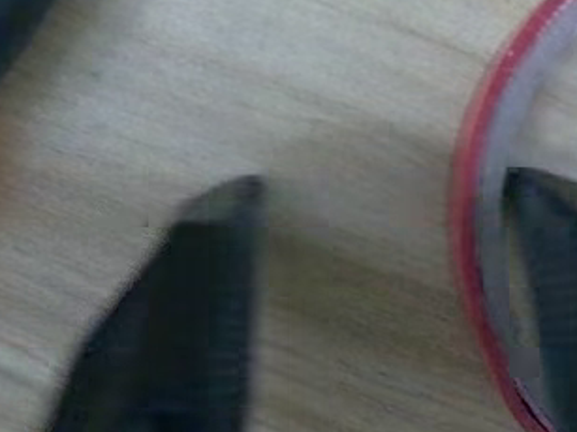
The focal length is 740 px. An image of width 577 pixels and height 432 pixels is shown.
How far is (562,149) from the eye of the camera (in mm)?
105

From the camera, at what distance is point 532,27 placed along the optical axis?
0.10m

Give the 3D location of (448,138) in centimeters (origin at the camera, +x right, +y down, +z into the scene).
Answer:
(2.3, -1.1, 10.7)

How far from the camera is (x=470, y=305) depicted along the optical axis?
0.10m

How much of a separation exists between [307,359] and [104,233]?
0.04 meters

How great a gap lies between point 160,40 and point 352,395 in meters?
0.06

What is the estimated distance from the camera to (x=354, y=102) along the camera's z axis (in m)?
0.11

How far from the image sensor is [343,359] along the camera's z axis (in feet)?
0.36

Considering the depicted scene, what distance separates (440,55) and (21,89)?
0.202 ft

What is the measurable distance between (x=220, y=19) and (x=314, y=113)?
0.064ft

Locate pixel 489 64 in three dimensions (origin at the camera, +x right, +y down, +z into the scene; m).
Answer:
(0.029, -0.022, 0.104)

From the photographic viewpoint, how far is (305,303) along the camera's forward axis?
110mm

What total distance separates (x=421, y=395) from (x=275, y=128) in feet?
0.15

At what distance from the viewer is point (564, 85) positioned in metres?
0.10

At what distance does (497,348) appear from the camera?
10.4 cm

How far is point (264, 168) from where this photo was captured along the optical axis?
0.357ft

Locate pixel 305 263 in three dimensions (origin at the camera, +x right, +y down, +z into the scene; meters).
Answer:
(0.003, 0.007, 0.109)

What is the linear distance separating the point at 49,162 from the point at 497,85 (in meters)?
0.07
